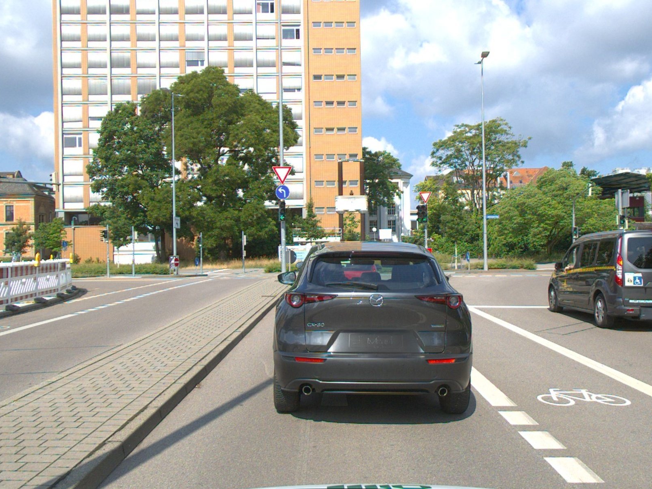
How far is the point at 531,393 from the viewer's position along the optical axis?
683 centimetres

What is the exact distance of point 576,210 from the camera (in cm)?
5472

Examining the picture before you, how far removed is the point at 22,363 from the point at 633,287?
10108mm

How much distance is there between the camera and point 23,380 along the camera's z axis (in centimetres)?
754

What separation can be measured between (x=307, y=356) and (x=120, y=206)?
6506cm

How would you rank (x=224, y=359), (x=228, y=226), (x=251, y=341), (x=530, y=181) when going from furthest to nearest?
1. (x=228, y=226)
2. (x=530, y=181)
3. (x=251, y=341)
4. (x=224, y=359)

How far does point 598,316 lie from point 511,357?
466 cm

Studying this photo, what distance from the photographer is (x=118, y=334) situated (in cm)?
1155

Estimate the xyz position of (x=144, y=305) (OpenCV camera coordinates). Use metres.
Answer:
(-4.83, 1.54, 17.71)

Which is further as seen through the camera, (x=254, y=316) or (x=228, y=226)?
(x=228, y=226)

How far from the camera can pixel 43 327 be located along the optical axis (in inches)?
525

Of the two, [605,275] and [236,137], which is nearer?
[605,275]

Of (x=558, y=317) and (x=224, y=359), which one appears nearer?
(x=224, y=359)

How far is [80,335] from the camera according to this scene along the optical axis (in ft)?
38.5

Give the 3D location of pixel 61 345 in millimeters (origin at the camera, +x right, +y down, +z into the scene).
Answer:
(-4186, 1521, 10534)

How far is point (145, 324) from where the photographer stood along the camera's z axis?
1287cm

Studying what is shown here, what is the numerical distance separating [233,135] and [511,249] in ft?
102

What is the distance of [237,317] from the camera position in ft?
41.6

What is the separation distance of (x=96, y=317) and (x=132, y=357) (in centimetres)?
747

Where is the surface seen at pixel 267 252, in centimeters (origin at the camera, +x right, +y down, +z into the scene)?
(-656, 90, 7340)

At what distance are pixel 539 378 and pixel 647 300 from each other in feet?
17.4

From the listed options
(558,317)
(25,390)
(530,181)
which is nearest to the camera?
(25,390)

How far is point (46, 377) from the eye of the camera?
7.78 metres
